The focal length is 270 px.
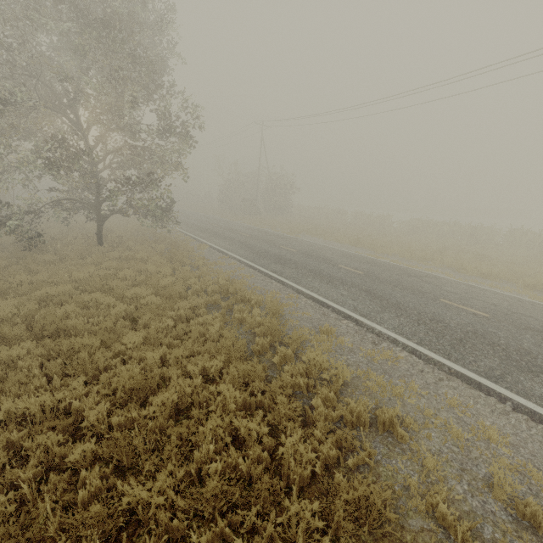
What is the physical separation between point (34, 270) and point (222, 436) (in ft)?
40.3

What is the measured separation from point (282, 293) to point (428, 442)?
6.76 meters

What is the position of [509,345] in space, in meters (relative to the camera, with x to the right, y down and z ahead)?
(6.18, 1.93, 7.05)

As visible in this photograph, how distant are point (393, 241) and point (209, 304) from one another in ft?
57.8

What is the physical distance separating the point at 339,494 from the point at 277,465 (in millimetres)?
1128

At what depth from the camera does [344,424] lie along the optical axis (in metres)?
4.85

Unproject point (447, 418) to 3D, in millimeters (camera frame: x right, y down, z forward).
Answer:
(3257, 2724, 5023)

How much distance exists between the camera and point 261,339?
6785mm

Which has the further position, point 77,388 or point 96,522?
point 77,388

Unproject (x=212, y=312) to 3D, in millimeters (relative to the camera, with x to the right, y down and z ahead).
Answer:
(-1956, 1365, 9008)

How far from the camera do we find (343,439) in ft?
13.7

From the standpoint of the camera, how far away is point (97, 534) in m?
3.16

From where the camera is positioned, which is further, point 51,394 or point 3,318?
point 3,318

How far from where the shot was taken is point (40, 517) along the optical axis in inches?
137

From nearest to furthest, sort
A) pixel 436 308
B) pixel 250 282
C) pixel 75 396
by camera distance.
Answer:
pixel 75 396
pixel 436 308
pixel 250 282

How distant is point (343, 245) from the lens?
20375 mm

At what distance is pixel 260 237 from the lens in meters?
20.8

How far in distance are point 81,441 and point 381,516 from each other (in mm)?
4436

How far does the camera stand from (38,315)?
7.74m

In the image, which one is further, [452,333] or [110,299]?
[110,299]

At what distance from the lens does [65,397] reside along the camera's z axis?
16.8ft

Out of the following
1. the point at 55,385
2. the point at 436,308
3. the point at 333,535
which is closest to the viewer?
the point at 333,535
